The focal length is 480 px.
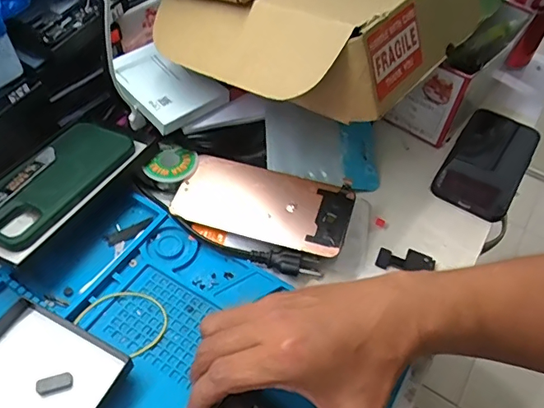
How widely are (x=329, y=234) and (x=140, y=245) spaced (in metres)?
0.167

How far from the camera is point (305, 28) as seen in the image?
372 millimetres

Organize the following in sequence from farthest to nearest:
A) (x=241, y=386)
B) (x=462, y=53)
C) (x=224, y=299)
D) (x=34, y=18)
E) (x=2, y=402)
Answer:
(x=462, y=53)
(x=34, y=18)
(x=224, y=299)
(x=2, y=402)
(x=241, y=386)

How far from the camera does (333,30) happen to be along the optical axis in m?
0.357

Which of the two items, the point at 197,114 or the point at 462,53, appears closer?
the point at 197,114

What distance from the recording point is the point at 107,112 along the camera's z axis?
49.7 centimetres

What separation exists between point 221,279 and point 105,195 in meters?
0.136

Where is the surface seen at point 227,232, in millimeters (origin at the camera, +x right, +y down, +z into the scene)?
(-40, 25, 429)

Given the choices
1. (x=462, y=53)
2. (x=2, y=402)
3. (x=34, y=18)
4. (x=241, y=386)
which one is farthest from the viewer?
(x=462, y=53)

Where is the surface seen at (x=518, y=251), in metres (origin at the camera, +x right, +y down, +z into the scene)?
(0.725, 0.139, 1.433)

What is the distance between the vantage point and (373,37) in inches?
14.02

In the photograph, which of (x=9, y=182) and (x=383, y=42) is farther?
(x=9, y=182)

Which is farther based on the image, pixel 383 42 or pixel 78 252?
pixel 78 252

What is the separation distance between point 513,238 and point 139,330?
1.333 meters

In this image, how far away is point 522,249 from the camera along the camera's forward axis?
1435 mm

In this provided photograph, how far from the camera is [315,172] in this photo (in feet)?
1.561

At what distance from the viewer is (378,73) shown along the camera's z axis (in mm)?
367

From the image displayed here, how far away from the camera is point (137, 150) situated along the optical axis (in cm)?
46.8

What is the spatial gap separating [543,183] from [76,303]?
60.29 inches

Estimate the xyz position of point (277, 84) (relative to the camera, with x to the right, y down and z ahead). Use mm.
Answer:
(4, -92, 370)

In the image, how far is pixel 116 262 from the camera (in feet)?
1.361

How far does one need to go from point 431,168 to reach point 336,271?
0.178 meters

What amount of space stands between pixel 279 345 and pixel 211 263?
0.149m
